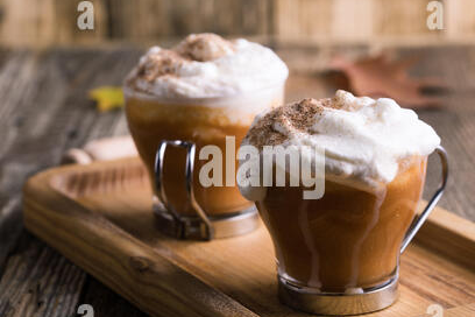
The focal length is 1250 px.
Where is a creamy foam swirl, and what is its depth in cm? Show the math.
Position in the image: (348, 136)
Edges: (253, 125), (439, 143)
Apparent size = √((439 - 253)² + (143 - 125)²) = 187 px
Real size ≈ 8.8 cm
Distance = focal length · real size / apparent size = 1250 · 8.8 / 187 = 58.8 cm
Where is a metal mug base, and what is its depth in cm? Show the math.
Position in the image: (338, 298)
Edges: (279, 298), (396, 298)
Apparent size = 396 - 279 = 117 px
Real size ≈ 5.7 cm
Distance = focal length · real size / apparent size = 1250 · 5.7 / 117 = 60.9 cm
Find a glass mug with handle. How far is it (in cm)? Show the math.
Position in the image: (348, 206)
Edges: (327, 314), (364, 99)
Apparent size = √((364 - 327)² + (314 - 99)²) = 218 px
Real size ≈ 10.4 cm
Distance = focal length · real size / apparent size = 1250 · 10.4 / 218 = 59.6 cm
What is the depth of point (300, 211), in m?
0.589
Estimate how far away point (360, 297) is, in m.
0.613
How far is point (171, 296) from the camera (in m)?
0.616
